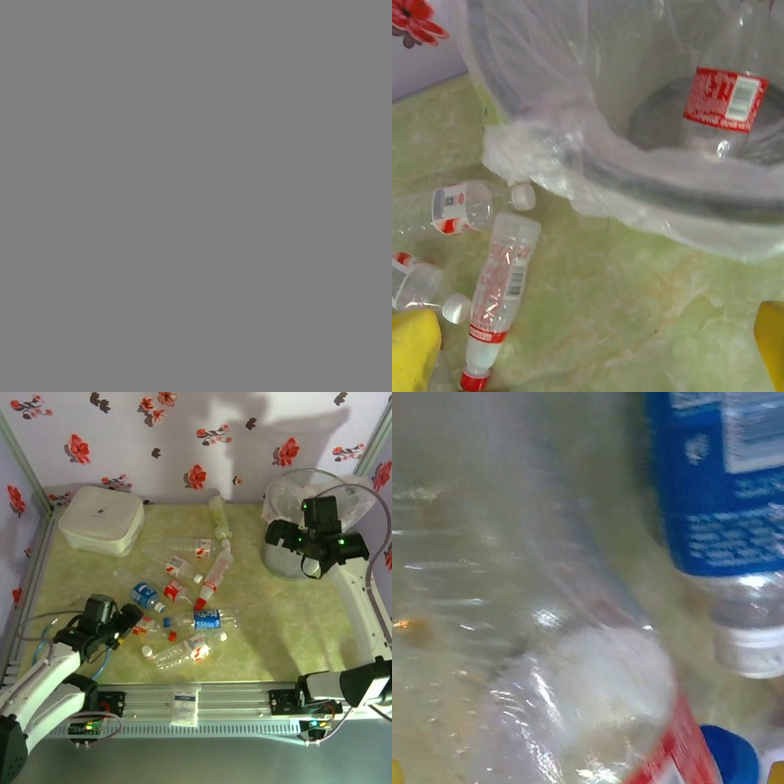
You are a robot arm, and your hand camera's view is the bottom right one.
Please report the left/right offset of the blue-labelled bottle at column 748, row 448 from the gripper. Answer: It's 1.7in right.
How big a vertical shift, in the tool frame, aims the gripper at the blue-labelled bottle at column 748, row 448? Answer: Target offset 2.1in up.
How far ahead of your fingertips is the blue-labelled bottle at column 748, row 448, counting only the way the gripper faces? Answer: Estimated 2.2in.
